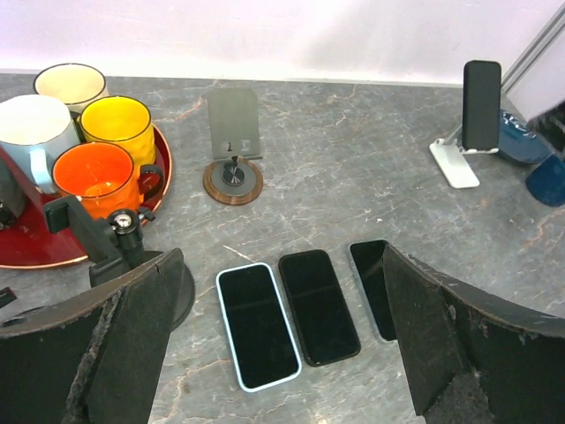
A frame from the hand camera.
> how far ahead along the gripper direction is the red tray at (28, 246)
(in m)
0.160 m
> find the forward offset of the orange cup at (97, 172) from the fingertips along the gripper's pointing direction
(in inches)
9.6 in
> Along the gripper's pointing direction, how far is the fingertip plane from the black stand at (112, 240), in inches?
3.1 in
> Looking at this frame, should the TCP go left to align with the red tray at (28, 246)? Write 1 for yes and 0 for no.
1
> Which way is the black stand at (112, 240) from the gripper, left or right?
Left
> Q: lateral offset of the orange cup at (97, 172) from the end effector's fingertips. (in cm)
Left by 24.3 cm
